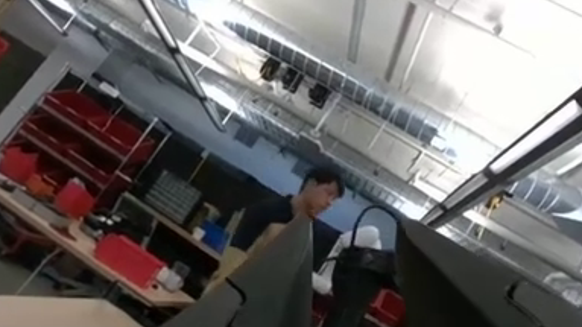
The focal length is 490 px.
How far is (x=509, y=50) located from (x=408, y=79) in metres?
0.980

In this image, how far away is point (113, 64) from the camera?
17.158ft

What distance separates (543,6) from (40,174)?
3.049 meters

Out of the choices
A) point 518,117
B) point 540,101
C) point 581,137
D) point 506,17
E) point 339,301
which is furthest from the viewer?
point 518,117

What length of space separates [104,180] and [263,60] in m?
1.932

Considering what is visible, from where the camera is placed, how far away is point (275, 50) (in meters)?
4.047

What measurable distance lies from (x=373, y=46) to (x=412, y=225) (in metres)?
3.713

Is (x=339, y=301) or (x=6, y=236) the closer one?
(x=339, y=301)

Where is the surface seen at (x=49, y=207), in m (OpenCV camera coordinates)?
(-1.254, 0.229, 2.603)

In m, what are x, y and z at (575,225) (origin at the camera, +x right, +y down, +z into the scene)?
(2.032, 0.446, 3.418)

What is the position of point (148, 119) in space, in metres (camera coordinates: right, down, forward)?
(-1.465, -0.454, 5.126)

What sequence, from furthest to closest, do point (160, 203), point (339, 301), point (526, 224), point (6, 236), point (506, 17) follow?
point (160, 203)
point (526, 224)
point (6, 236)
point (506, 17)
point (339, 301)

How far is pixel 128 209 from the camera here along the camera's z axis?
474.7 centimetres

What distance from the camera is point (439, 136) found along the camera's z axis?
3803mm

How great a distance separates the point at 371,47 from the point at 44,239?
2544 millimetres

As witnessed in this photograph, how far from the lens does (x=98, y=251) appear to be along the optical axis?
2.290 meters

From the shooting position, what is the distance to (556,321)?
0.061 meters

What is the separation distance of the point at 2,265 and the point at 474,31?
3.548 meters

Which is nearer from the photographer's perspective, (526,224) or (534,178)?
(534,178)

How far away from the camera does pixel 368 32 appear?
354.0 cm

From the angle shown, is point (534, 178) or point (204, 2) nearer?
point (534, 178)

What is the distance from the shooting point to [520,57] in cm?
288.2

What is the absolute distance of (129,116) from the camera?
511.5 cm
